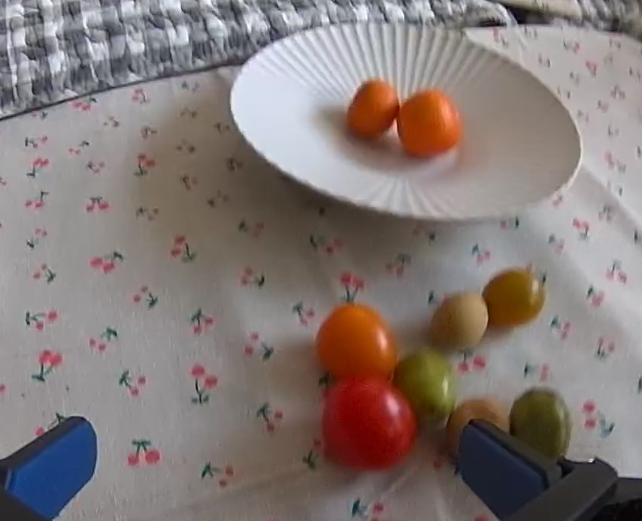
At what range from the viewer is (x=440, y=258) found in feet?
0.966

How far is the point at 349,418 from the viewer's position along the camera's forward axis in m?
0.199

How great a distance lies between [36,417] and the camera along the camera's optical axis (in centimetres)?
22.0

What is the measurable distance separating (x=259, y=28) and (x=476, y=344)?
30.0 centimetres

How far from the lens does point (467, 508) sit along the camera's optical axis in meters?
0.204

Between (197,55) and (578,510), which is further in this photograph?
(197,55)

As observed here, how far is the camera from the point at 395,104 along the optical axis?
33.5 cm

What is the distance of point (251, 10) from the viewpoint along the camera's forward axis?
1.363 feet

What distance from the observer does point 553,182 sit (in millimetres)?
287

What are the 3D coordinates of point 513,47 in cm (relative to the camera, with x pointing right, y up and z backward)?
(17.0, 18.7, -44.6)

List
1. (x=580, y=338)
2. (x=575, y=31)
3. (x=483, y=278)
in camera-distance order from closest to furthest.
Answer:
(x=580, y=338) → (x=483, y=278) → (x=575, y=31)

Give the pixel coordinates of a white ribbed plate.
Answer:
(330,162)

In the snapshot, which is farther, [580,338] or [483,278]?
[483,278]

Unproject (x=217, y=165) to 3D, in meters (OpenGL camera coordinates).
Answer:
(-0.062, 0.058, -0.334)

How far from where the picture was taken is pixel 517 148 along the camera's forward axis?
33.1cm

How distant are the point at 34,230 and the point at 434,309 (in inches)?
8.97

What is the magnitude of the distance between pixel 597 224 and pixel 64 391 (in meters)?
0.316

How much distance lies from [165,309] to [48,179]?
0.140 meters
